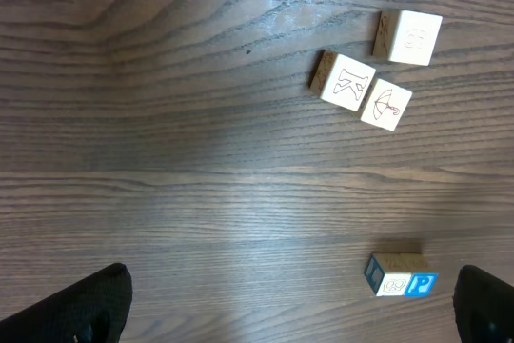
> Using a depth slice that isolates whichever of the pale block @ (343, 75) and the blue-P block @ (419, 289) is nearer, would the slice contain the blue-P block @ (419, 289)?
no
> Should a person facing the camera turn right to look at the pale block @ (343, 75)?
no
